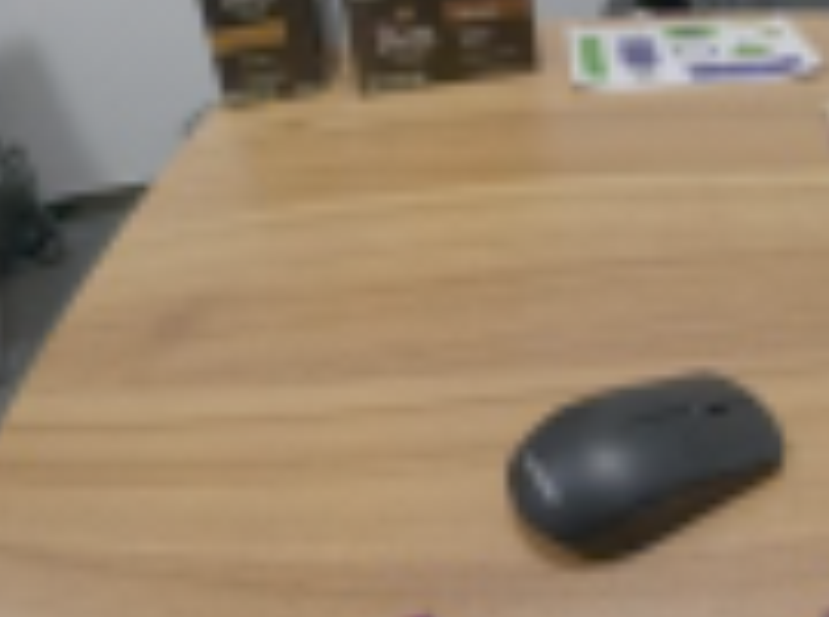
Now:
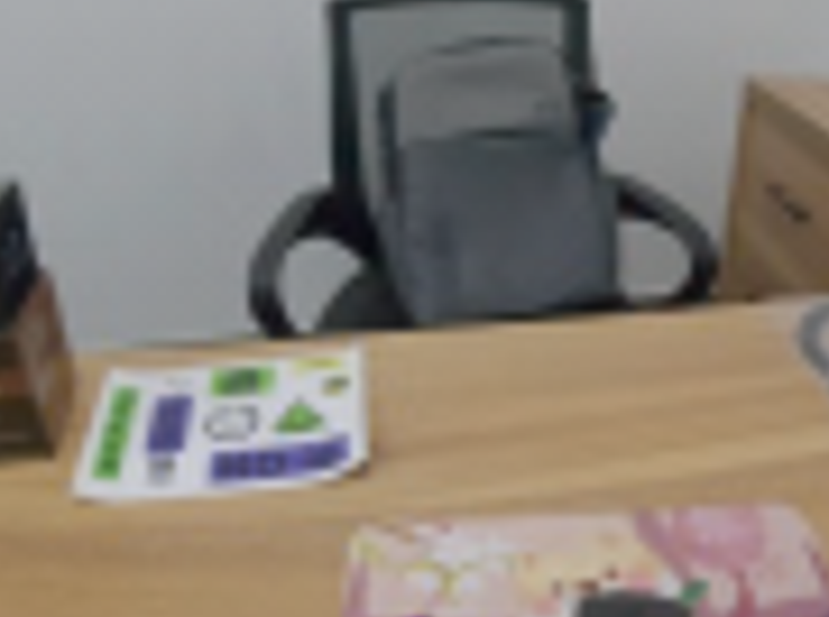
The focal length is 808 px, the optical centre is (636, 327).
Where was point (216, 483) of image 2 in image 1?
[697, 79]
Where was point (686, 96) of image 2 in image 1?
out of view
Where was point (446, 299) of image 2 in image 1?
hidden
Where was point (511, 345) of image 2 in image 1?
out of view
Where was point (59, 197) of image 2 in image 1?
hidden
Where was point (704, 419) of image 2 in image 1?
out of view
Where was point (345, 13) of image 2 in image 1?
out of view
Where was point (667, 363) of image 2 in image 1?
out of view
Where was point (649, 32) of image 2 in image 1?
out of view
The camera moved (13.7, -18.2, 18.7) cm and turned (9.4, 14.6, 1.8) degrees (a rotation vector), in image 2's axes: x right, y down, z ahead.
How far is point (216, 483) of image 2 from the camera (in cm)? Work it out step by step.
Match in image 1: (697, 79)
Lens distortion: too large to triangulate
Depth ≈ 42.4 cm
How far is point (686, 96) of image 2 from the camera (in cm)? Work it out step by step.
Match in image 1: out of view, so can't triangulate
Depth ≈ 173.9 cm
